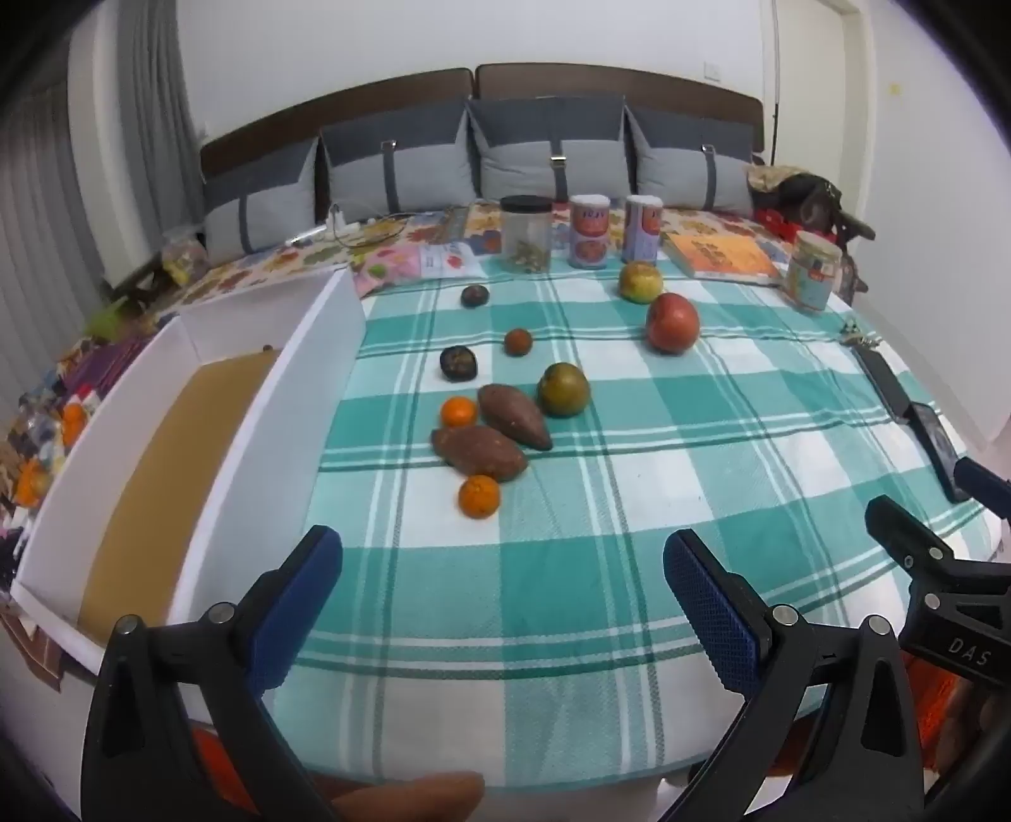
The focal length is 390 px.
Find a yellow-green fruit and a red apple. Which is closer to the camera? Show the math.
Yellow-green fruit: at (563, 389), depth ≈ 34.1 cm
Red apple: at (671, 318), depth ≈ 38.9 cm
Compare the depths: 34.1 < 38.9
Closer: yellow-green fruit
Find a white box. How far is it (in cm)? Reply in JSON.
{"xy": [251, 523], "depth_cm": 21.7}
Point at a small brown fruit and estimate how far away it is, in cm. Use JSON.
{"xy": [517, 343], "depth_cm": 42.7}
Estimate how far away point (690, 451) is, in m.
0.321
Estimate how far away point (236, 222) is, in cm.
113.4
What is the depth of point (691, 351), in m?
0.429
